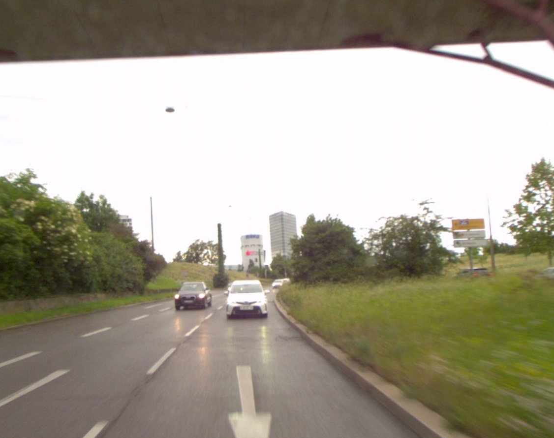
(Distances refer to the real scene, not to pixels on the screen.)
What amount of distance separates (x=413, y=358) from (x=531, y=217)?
1918 inches

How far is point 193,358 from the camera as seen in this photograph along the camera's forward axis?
939cm

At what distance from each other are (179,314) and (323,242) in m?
10.3

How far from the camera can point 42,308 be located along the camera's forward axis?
21.4 metres

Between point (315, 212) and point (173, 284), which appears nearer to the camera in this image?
point (173, 284)

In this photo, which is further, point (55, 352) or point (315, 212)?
point (315, 212)

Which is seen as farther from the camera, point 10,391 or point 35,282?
point 35,282

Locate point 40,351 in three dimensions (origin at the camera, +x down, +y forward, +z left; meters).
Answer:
(3.40, 10.67, 6.17)

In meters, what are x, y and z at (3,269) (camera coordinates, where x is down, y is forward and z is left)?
(2.26, 19.03, 12.49)

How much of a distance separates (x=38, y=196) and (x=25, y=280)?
4.28 m

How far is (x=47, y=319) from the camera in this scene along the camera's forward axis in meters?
17.8

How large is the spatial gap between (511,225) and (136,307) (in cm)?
3921

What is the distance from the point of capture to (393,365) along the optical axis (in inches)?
284

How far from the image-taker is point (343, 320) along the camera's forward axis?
1147 cm

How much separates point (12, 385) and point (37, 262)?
14.9 meters

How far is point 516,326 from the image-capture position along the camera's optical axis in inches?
316

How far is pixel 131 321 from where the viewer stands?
18.5m

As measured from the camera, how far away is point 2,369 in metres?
8.37

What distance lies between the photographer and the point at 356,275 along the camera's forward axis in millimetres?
24970

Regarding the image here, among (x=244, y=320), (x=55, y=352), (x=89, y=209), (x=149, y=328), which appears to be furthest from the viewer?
(x=89, y=209)

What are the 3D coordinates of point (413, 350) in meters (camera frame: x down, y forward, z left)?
(2.04, 6.95, -2.07)

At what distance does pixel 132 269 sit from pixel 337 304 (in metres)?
22.3

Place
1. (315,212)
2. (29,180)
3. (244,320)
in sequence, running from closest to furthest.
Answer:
(244,320) → (29,180) → (315,212)
